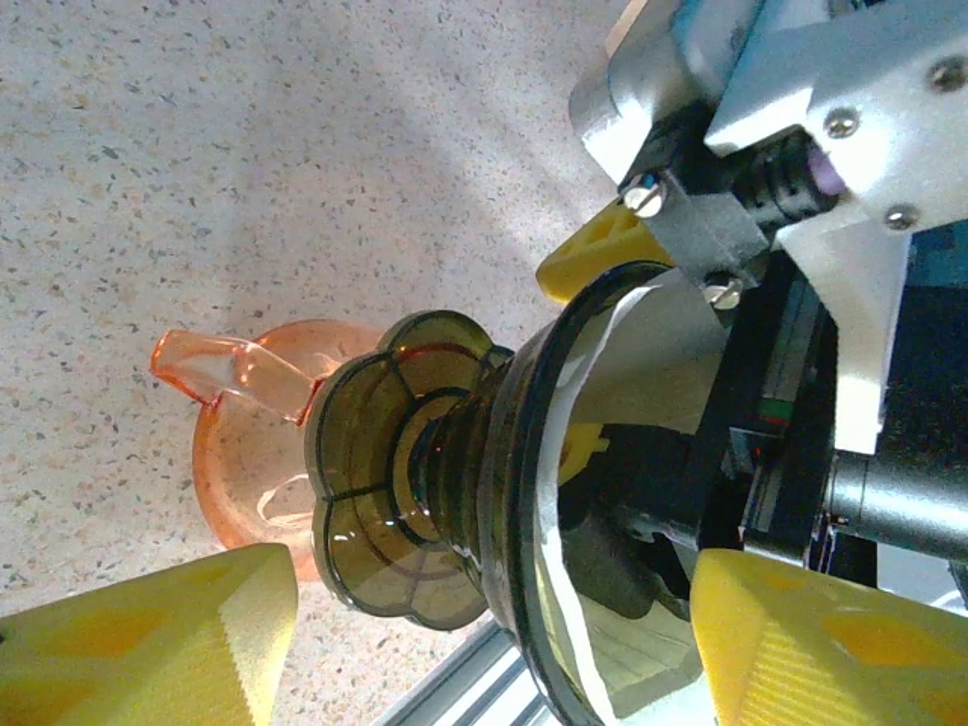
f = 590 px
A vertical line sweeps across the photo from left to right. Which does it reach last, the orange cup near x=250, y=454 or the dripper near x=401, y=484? The dripper
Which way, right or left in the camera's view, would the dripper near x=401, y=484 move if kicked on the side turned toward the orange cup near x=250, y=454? Right
